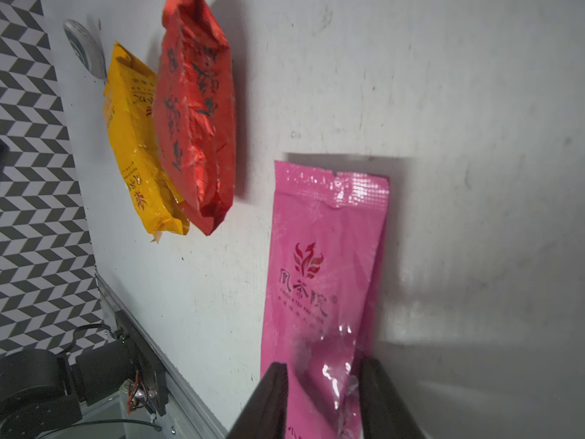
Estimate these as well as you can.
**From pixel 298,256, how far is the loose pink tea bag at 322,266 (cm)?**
1.1 cm

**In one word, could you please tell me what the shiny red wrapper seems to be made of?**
Foil

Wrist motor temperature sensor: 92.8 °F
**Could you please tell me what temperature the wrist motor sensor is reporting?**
92.8 °F

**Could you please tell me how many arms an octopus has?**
Eight arms

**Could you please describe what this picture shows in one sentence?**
A pink packet lies on a pale surface by the dark gripper fingers, with a red and a yellow packet to the upper left and a black-and-white patterned area beyond the edge.

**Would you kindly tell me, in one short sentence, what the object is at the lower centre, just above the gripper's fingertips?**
It is a small, sealed pink packet with a dark red logo.

